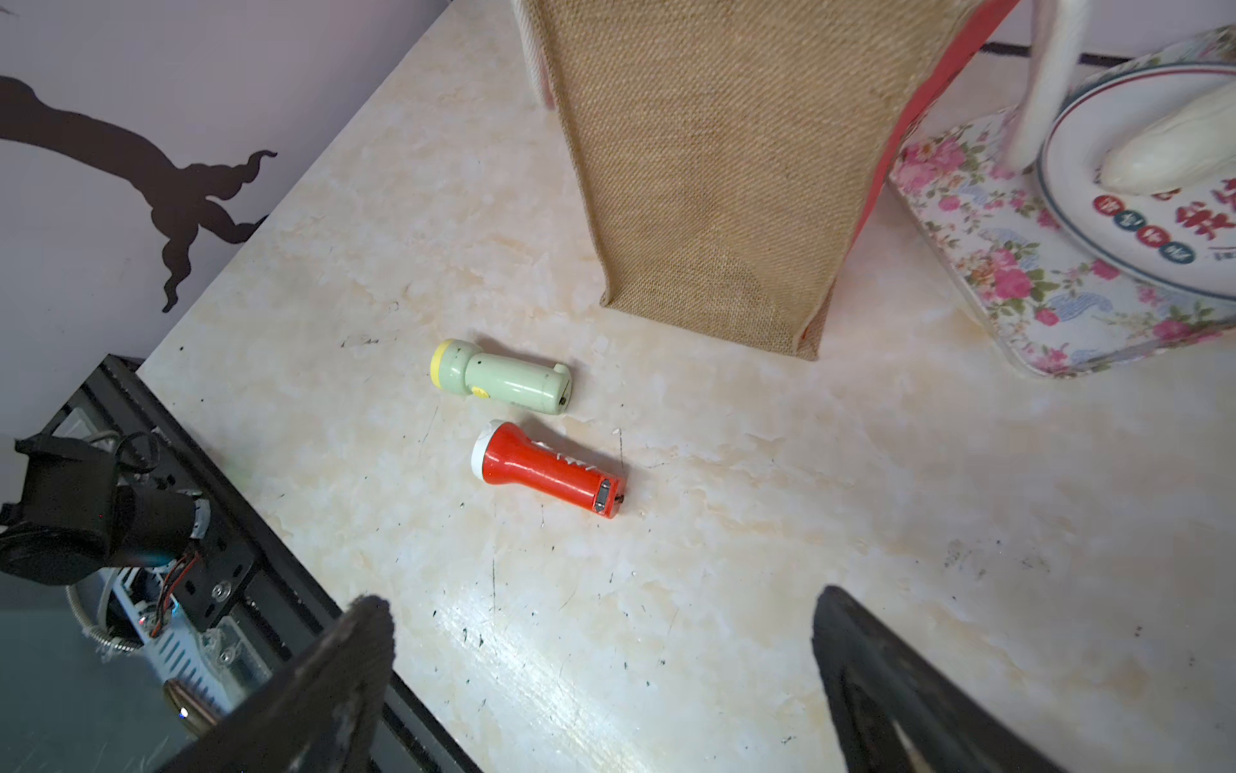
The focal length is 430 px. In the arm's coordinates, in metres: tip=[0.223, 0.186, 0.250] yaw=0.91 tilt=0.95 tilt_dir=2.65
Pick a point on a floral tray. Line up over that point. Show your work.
Floral tray: at (991, 254)
Where the gripper would land: (683, 612)
Gap right in the image ≈ 0.258 m
Gap up in the image ≈ 0.235 m
Image right, in the arm's axes = (cos(yaw), sin(yaw)) = (cos(0.91), sin(0.91)) = (0.614, 0.790)
Image up, in the arm's axes = (-sin(yaw), cos(yaw)) = (-0.790, 0.614)
Move = gap right * image right + gap up * image up = 0.258 * (0.614, 0.790) + 0.235 * (-0.790, 0.614) = (-0.027, 0.348) m
Target = tip + move = (0.223, 0.186) + (-0.027, 0.348) = (0.196, 0.534) m
Distance to move = sqrt((-0.027)^2 + 0.348^2) = 0.349 m
Already lined up (within 0.02 m)? 0.349 >= 0.02, so no
